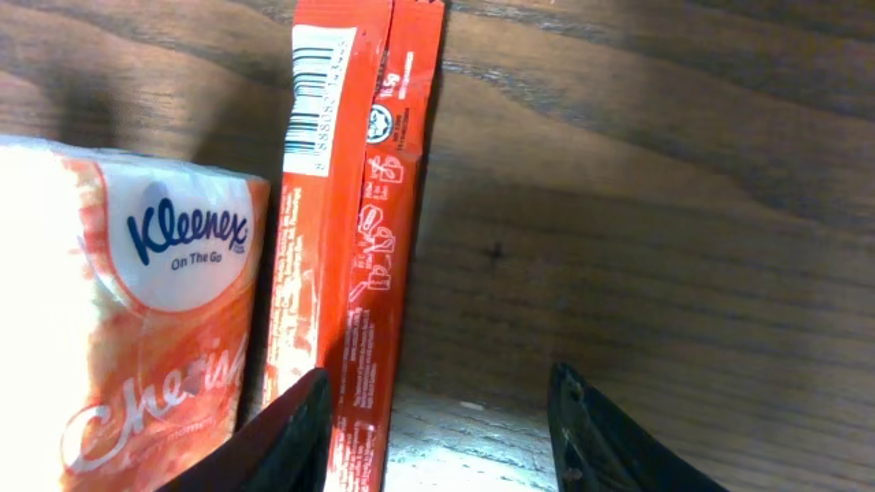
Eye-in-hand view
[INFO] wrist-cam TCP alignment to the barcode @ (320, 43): Left 2.4 centimeters and up 7.1 centimeters
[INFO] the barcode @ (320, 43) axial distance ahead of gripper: 3.3 centimeters
